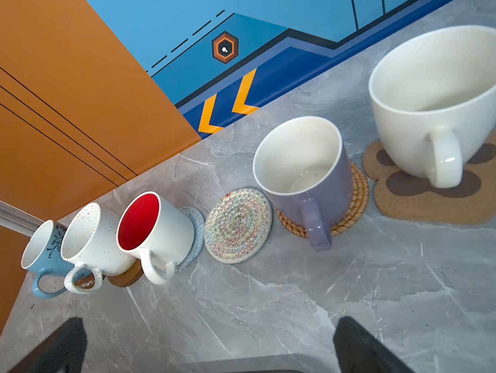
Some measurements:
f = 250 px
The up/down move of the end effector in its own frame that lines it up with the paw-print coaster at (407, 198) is 3 cm down.
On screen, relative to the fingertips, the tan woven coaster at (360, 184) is higher.
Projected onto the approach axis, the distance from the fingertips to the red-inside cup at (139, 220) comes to 25 cm.
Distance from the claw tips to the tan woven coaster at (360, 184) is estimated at 25 cm.
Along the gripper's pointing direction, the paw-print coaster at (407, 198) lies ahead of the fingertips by 15 cm.
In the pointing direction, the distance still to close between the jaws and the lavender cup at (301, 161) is 21 cm.
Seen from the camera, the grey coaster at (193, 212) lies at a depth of 41 cm.
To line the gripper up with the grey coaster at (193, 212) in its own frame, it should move 3 cm left and 13 cm down.
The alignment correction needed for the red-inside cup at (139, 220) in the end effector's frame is 11 cm left and 12 cm down.
